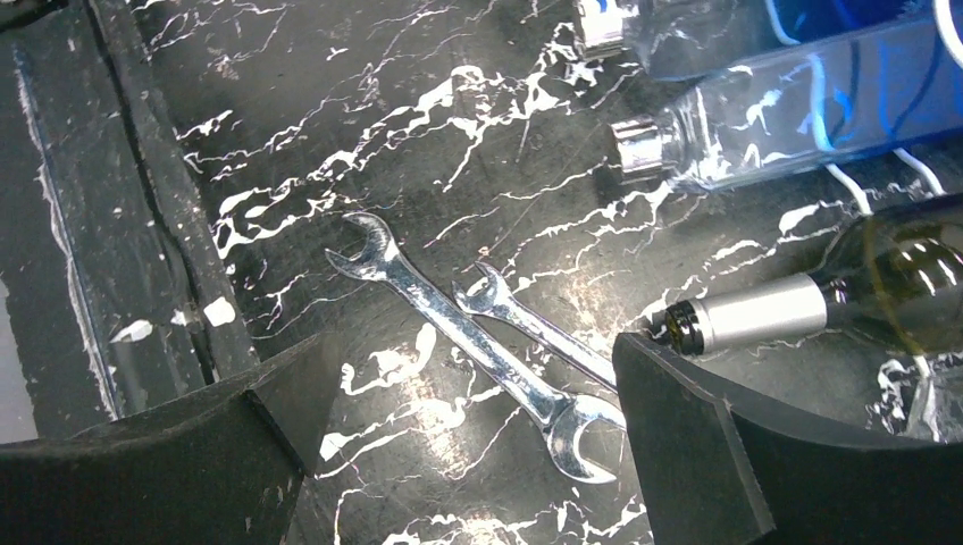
To make the wine bottle at (880, 292) bump the neighbour bottle at (687, 36) by a sideways shove, should the shove go rightward or leftward, as the camera sees it?
leftward

If sunlight bounced off a mirror at the neighbour bottle at (687, 36) and landed on the blue bottle at (837, 99), which way in the frame would the reflected light travel, left or right?
right

Reading this photo right to left, which comes first, the wrench at (563, 411) or the wine bottle at (880, 292)?
the wine bottle

If the image is revealed gradually from the bottom up, which of the blue bottle at (837, 99) or the wine bottle at (880, 292) appears last?
the blue bottle

Poking the blue bottle at (837, 99) so it drifts toward the wrench at (563, 411): left or right side, as the camera sees it?
right

